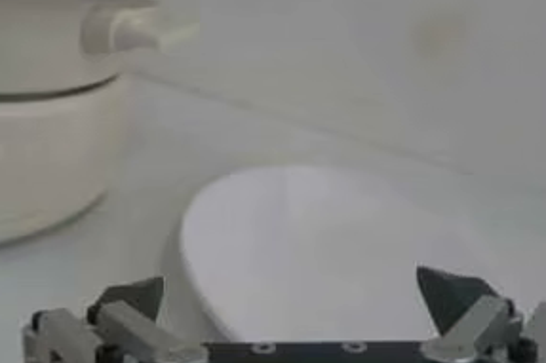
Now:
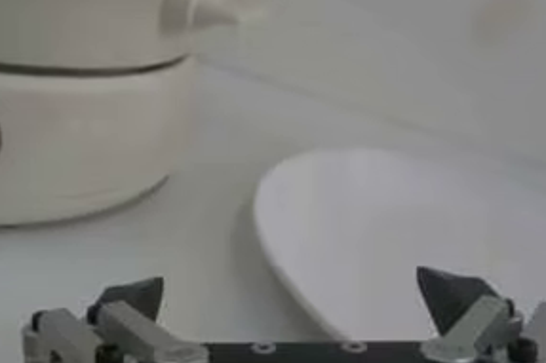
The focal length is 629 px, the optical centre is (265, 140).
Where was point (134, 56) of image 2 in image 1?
[56, 81]
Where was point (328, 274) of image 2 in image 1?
[255, 295]
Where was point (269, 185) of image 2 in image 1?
[199, 206]
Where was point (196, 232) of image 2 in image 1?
[126, 255]
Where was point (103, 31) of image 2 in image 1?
[23, 57]
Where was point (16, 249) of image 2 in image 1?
out of view
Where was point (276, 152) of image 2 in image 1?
[214, 170]
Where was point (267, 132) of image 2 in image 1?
[205, 149]
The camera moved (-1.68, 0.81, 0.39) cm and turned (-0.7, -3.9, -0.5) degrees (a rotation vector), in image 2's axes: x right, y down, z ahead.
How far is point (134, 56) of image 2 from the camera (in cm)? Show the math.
Match in image 1: (56, 81)
Lens distortion: small
With the camera's turn undone = (56, 81) rotated by (0.7, 3.9, 0.5) degrees = (103, 73)
Shift in x = 103 - 134 = -31 px
Pixels from centre = 103 - 265 = -162 px
Depth = (focal length * move right - pixels from centre * move ahead) / shift = (629 * (-1.68) - (-162) * 0.39) / (-31) = (-1056.72 - (-63.18)) / (-31) = -993.54 / (-31) = 32.0 cm
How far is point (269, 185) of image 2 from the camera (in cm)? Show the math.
Match in image 1: (199, 206)
Lens distortion: small
With the camera's turn undone = (199, 206) rotated by (0.7, 3.9, 0.5) degrees = (242, 198)
Shift in x = 242 - 269 = -27 px
Pixels from centre = 242 - 265 = -23 px
Depth = (focal length * move right - pixels from centre * move ahead) / shift = (629 * (-1.68) - (-23) * 0.39) / (-27) = (-1056.72 - (-8.97)) / (-27) = -1047.75 / (-27) = 38.8 cm
